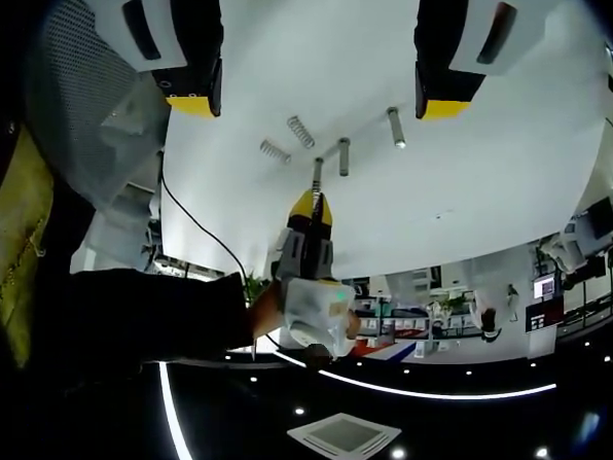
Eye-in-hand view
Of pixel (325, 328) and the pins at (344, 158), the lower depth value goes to pixel (325, 328).
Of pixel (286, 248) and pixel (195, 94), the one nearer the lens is pixel (195, 94).
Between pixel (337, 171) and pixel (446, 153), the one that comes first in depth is pixel (446, 153).
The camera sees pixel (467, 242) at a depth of 63.9 cm.
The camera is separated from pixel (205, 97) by 8.1 cm.
